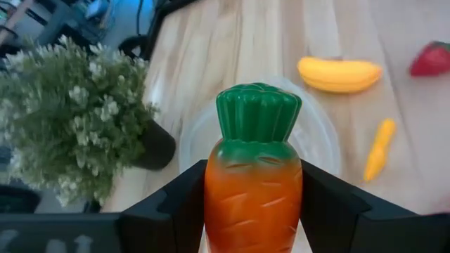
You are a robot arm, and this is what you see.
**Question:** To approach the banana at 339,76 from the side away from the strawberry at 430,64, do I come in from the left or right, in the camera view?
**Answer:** Left.

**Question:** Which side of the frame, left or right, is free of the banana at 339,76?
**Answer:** Left.

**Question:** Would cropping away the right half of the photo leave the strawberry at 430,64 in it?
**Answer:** No.

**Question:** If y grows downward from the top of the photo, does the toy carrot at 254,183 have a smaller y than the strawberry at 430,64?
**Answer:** No.

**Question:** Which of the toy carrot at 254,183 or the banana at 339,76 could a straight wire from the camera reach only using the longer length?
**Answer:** The banana.

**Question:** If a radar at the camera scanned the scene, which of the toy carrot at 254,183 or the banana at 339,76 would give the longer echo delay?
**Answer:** The banana.

